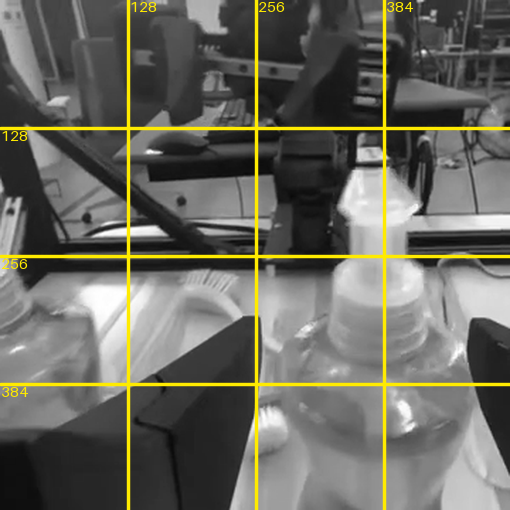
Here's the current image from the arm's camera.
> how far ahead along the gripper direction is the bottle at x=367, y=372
18 millimeters
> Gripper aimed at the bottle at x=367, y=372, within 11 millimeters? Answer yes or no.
no
